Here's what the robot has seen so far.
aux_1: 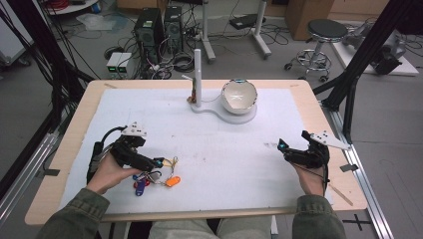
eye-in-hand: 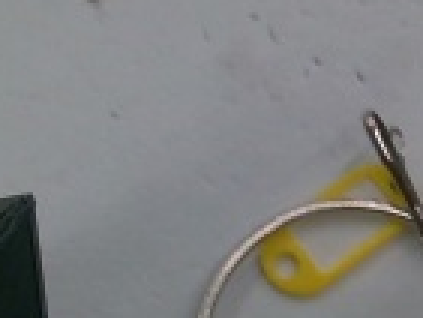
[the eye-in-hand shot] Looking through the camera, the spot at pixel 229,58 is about 20.3 centimeters away.
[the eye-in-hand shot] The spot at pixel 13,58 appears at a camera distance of 20.5 centimeters.
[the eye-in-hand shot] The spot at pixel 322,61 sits 20.2 centimeters from the camera.
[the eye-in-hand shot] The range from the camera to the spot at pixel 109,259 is 17.6 centimeters.
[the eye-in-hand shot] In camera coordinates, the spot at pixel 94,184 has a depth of 18.6 centimeters.
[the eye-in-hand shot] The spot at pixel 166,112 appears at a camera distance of 19.5 centimeters.
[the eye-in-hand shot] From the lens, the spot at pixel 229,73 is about 20.1 centimeters away.
